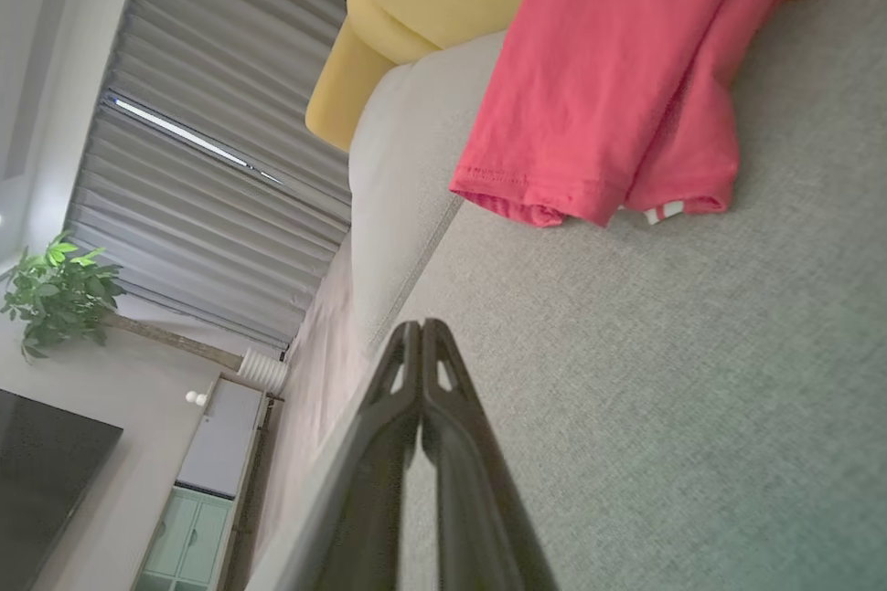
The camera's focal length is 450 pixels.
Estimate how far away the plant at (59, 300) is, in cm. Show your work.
Actual size ~ 70.2 cm
Opposite edges: (40, 357), (75, 257)
Size in the image = sqrt((75 - 40)**2 + (357 - 257)**2) = 106 px
Distance from the camera = focal length * actual size / size in the image = 450 * 70.2 / 106 = 298.0 cm
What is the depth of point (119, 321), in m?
3.265
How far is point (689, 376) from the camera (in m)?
0.149
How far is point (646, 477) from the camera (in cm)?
14.8
